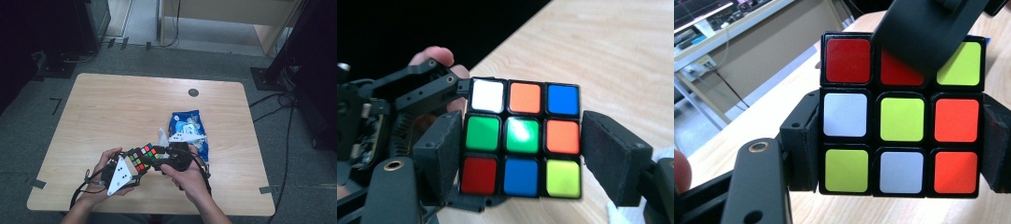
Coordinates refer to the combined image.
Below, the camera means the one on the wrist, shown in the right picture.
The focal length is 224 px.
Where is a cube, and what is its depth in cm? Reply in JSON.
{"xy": [902, 118], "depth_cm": 8.3}
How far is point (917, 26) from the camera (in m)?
0.066
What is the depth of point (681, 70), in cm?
122.6
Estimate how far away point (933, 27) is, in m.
0.066
